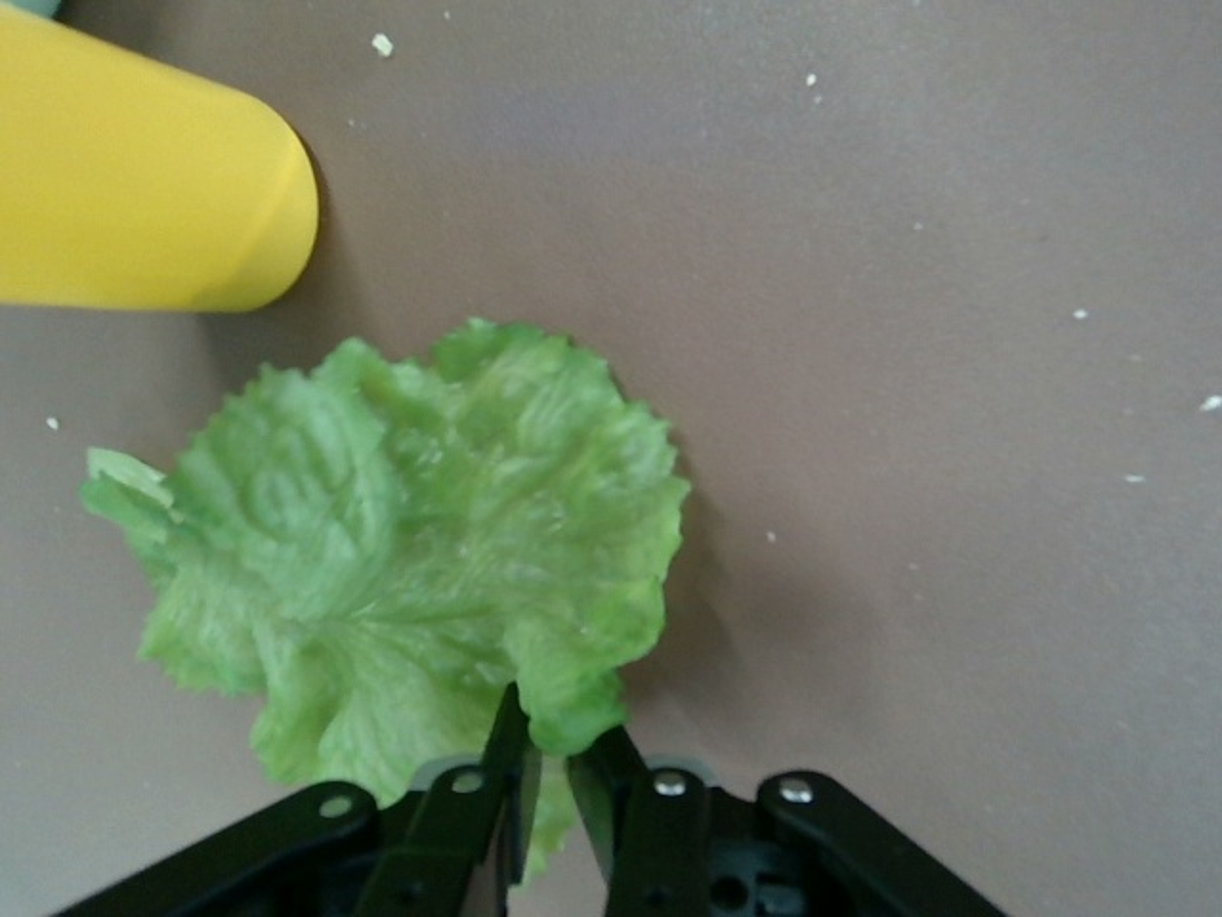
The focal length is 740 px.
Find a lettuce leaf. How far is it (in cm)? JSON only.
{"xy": [384, 543], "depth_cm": 14.8}
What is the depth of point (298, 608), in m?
0.150
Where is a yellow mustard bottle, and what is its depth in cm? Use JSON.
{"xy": [159, 190], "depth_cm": 12.8}
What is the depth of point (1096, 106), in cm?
11.4
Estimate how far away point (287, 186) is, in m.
0.152
